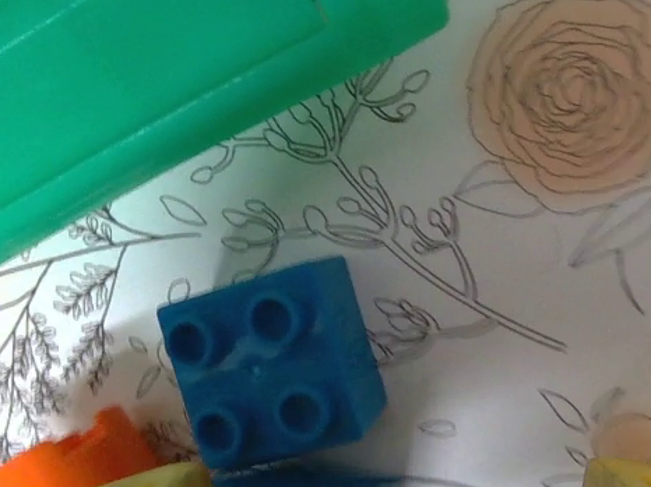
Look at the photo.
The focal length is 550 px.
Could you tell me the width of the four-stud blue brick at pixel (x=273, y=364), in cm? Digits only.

3.5

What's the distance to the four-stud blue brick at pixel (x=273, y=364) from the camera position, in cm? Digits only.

9.3

